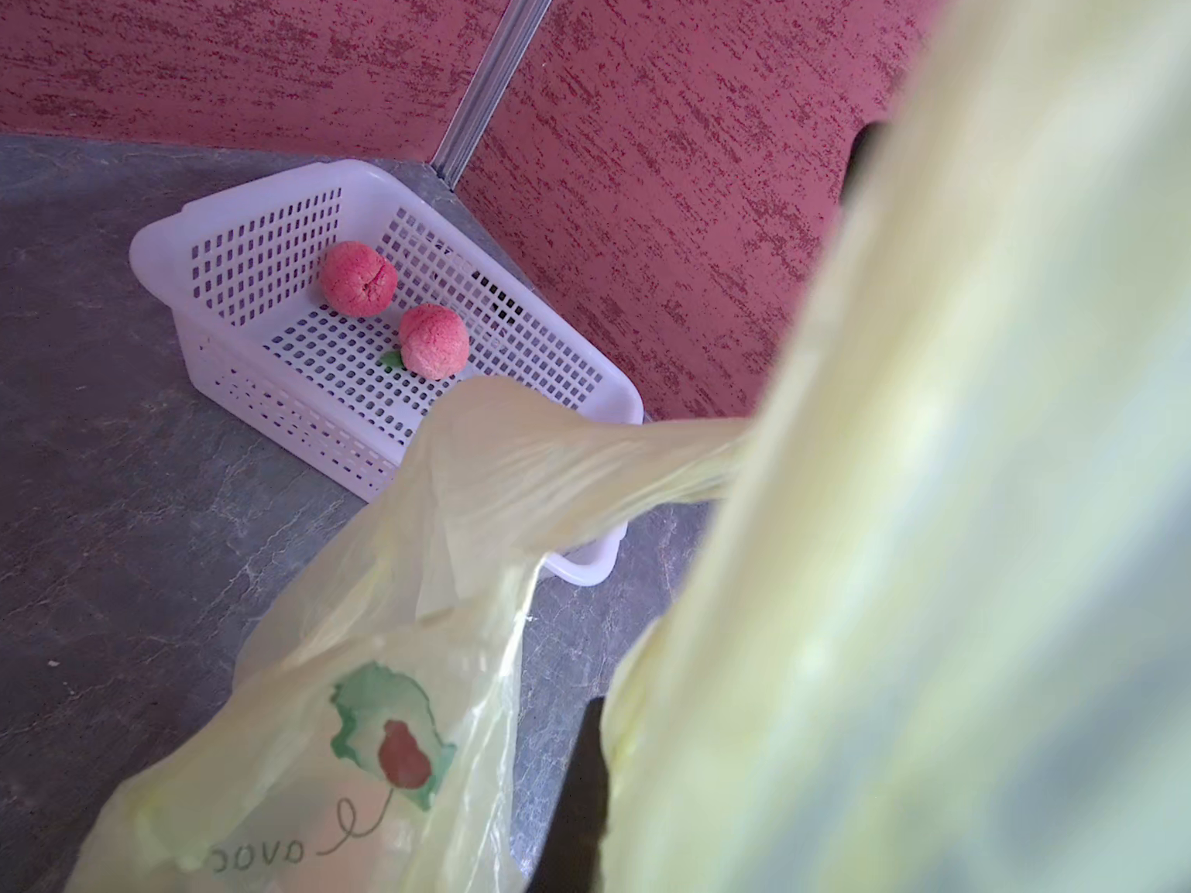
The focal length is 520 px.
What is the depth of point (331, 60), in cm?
56.1
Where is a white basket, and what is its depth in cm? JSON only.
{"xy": [211, 271], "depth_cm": 34.6}
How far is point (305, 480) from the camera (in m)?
0.39
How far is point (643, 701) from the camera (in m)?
0.09
